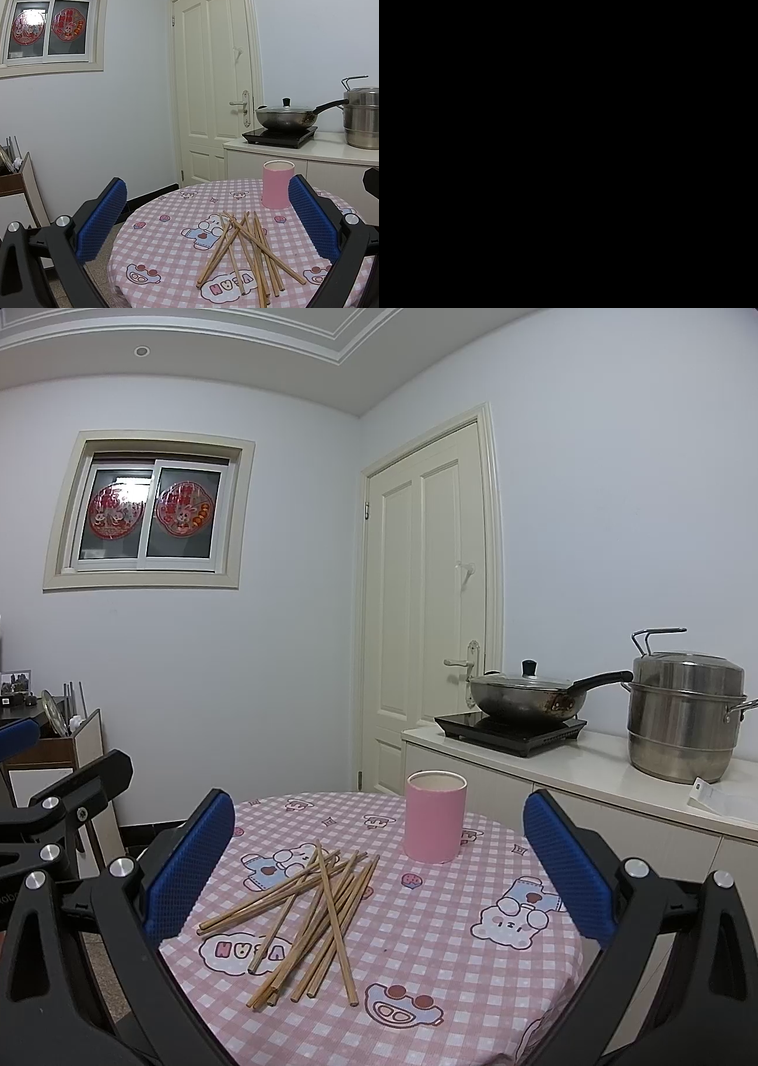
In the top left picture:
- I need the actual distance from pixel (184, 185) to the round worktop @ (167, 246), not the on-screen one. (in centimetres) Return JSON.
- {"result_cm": 168.9}
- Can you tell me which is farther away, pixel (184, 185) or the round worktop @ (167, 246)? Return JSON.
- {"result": "pixel (184, 185)"}
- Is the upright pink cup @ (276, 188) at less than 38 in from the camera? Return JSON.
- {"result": true}
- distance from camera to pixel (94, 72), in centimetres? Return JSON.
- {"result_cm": 142.0}
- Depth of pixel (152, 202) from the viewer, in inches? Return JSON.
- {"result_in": 22.2}
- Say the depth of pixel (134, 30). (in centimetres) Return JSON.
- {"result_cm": 155.0}
